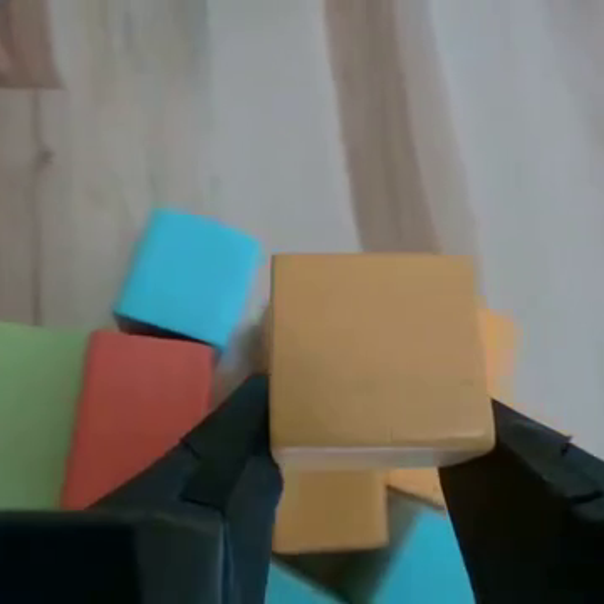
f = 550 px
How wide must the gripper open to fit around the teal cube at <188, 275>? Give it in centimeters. Around 3.0 centimeters.
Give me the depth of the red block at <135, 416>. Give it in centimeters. Around 12.5 centimeters.
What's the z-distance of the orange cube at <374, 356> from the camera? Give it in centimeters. Around 8.0 centimeters.
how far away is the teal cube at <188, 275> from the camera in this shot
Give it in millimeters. Around 136 millimeters.
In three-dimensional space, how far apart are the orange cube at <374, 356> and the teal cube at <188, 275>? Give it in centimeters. Around 7.0 centimeters.
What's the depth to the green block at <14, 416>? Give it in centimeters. Around 13.6 centimeters.
